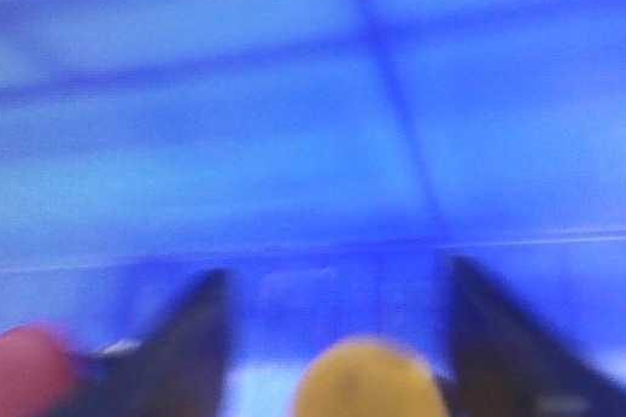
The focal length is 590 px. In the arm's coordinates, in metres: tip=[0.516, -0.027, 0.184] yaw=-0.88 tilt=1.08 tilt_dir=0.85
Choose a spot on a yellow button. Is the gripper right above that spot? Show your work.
Yellow button: pixel (370, 399)
Going straight down, the gripper lands at: (371, 352)
Gap right in the image: about 0.000 m
Gap up in the image: about -0.010 m
Image right, in the arm's axes = (cos(yaw), sin(yaw)) = (cos(-0.88), sin(-0.88)) = (0.637, -0.771)
Image up, in the arm's axes = (-sin(yaw), cos(yaw)) = (0.771, 0.637)
Move = gap right * image right + gap up * image up = 0.000 * (0.637, -0.771) + (-0.010) * (0.771, 0.637) = (-0.008, -0.006) m
New position = tip + move = (0.516, -0.027) + (-0.008, -0.006) = (0.508, -0.033) m
Distance to move = sqrt((-0.008)^2 + (-0.006)^2) = 0.010 m
Lined up (within 0.02 m)? 0.010 < 0.02, so yes
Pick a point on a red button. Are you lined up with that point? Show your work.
Red button: pixel (15, 382)
Going straight down, the gripper lands at: (371, 352)
Gap right in the image: about -0.094 m
Gap up in the image: about 0.004 m
Image right, in the arm's axes = (cos(yaw), sin(yaw)) = (cos(-0.88), sin(-0.88)) = (0.637, -0.771)
Image up, in the arm's axes = (-sin(yaw), cos(yaw)) = (0.771, 0.637)
Move = gap right * image right + gap up * image up = -0.094 * (0.637, -0.771) + 0.004 * (0.771, 0.637) = (-0.057, 0.075) m
New position = tip + move = (0.516, -0.027) + (-0.057, 0.075) = (0.459, 0.048) m
Distance to move = sqrt((-0.057)^2 + 0.075^2) = 0.094 m
Lined up (within 0.02 m)? 0.094 >= 0.02, so no
